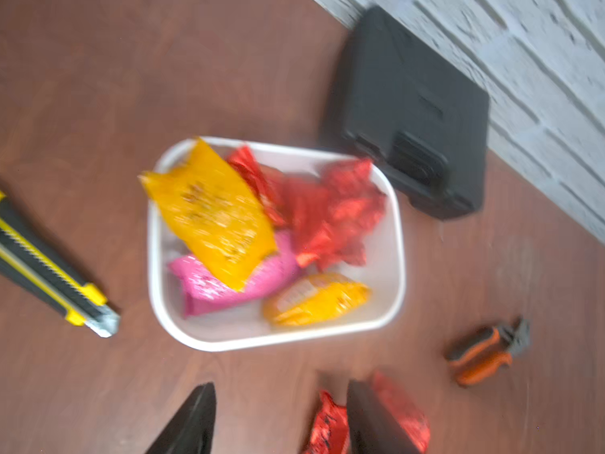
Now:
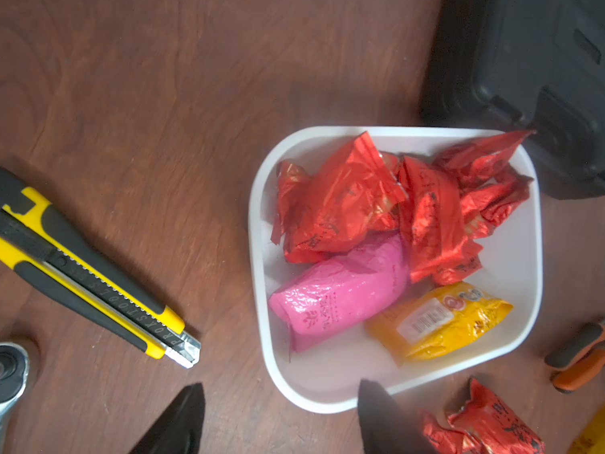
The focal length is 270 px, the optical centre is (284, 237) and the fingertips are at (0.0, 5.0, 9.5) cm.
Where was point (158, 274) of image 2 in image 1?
[88, 258]
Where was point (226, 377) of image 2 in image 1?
[142, 351]
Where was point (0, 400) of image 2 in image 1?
out of view
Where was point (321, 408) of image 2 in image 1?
[206, 346]
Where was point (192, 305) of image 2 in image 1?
[115, 285]
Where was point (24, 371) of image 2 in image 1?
out of view
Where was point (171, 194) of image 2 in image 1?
[105, 197]
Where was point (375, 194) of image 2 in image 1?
[255, 191]
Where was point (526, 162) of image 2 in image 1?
[384, 182]
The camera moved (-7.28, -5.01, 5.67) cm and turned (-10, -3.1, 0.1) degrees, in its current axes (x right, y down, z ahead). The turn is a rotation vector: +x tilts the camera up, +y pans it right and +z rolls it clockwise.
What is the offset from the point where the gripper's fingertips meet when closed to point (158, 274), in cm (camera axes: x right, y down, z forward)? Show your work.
Match in image 1: (88, 258)
Lens distortion: small
With the camera's turn undone = (88, 258) rotated by (10, 3.1, -0.1) degrees = (109, 211)
Shift in y = 211 - 274 = -63 px
Pixels from centre = 211 - 237 = -26 px
Depth = (focal length * move down - pixels from centre * move ahead) / shift = (270 * (-5.01) - (-26) * 5.67) / (-63) = (-1352.7 - (-147.42)) / (-63) = -1205.28 / (-63) = 19.1 cm
Right of the camera = (x - centre x) * depth / focal length = (158 - 284) * 19.1 / 270 = -8.9 cm
Down from the camera = (y - centre y) * depth / focal length = (274 - 237) * 19.1 / 270 = 2.6 cm
From the fingertips = (right, down, depth) - fingertips = (-8.9, 2.6, 19.1) - (0.0, 5.0, 9.5) = (-8.9, -2.4, 9.6) cm
Between the fingers? no
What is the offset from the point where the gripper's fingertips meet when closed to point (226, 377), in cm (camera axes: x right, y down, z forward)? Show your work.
Match in image 1: (142, 351)
Lens distortion: small
With the camera's turn undone = (142, 351) rotated by (10, 3.1, -0.1) degrees = (167, 297)
Shift in y = 297 - 377 = -80 px
Pixels from centre = 297 - 237 = 60 px
Depth = (focal length * move down - pixels from centre * move ahead) / shift = (270 * (-5.01) - 60 * 5.67) / (-80) = (-1352.7 - 340.2) / (-80) = -1692.9 / (-80) = 21.2 cm
Right of the camera ~ -4.5 cm
Down from the camera ~ 10.3 cm
From the fingertips = (right, down, depth) - fingertips = (-4.5, 10.3, 21.2) - (0.0, 5.0, 9.5) = (-4.5, 5.3, 11.7) cm
Between the fingers? no
